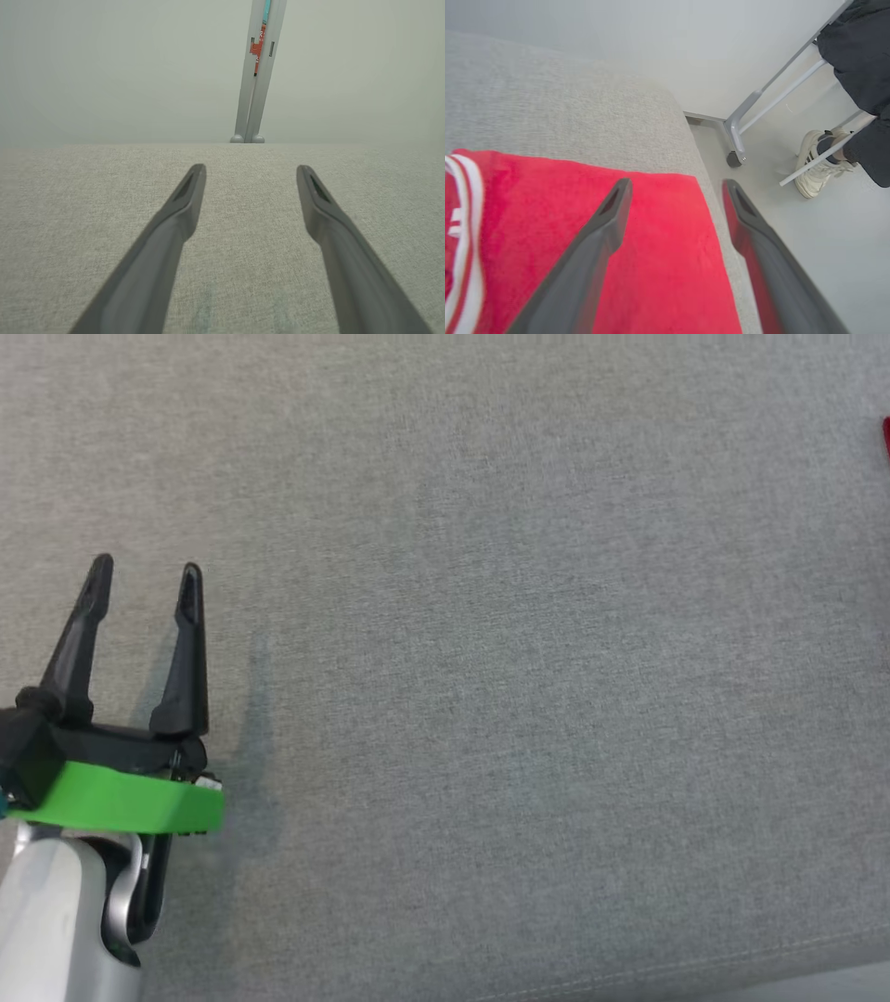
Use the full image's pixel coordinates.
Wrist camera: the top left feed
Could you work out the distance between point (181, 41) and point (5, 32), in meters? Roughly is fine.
0.35 m
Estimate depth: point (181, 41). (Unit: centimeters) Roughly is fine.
51 cm
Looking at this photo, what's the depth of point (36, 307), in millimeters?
140 mm
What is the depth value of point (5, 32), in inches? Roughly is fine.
18 in
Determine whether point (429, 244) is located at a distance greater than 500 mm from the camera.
No
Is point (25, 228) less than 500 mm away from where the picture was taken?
Yes
